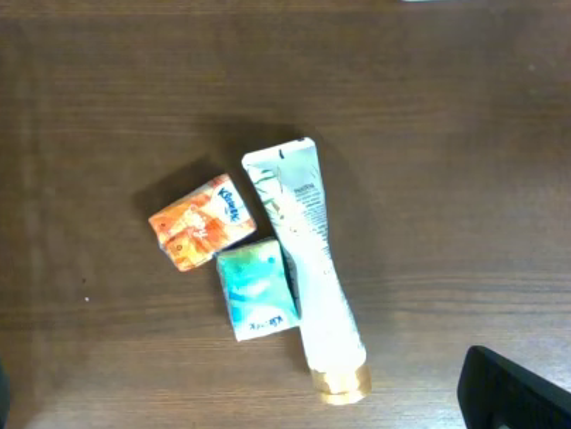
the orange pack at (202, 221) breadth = 5 cm
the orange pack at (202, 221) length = 8 cm
